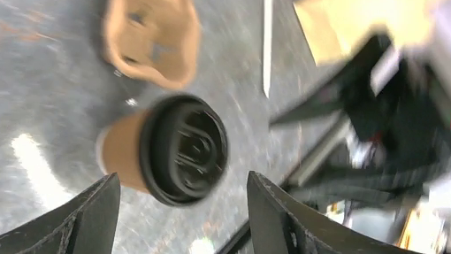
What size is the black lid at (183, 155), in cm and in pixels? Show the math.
Real size ≈ 8.3 cm
Edges: (183, 95), (183, 204)
Size in the image = 204 - 95 = 109 px
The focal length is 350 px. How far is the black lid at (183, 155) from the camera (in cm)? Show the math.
Depth = focal length · real size / size in the image = 350 · 8.3 / 109 = 26.7 cm
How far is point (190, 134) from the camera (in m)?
0.26
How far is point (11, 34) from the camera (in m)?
0.28
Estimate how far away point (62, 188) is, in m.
0.30
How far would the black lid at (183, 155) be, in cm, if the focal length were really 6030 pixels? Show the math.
Depth = focal length · real size / size in the image = 6030 · 8.3 / 109 = 459.2 cm
